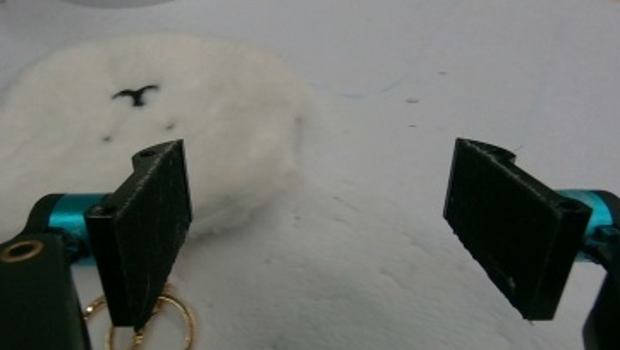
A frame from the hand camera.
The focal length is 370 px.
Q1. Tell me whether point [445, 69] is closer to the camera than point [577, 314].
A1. no

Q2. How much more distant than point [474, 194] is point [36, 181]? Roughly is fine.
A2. Along the optical axis, point [36, 181] is offset behind point [474, 194] by 7 centimetres.

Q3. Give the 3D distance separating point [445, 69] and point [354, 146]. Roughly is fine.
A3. The real-world distance between point [445, 69] and point [354, 146] is approximately 9 centimetres.

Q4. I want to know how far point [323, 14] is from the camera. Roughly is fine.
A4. From where the picture was taken, point [323, 14] is about 27 centimetres away.

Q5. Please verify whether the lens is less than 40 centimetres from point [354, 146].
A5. yes

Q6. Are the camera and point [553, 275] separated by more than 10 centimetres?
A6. no

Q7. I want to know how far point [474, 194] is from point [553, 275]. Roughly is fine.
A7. A straight line from point [474, 194] to point [553, 275] would be 3 centimetres long.

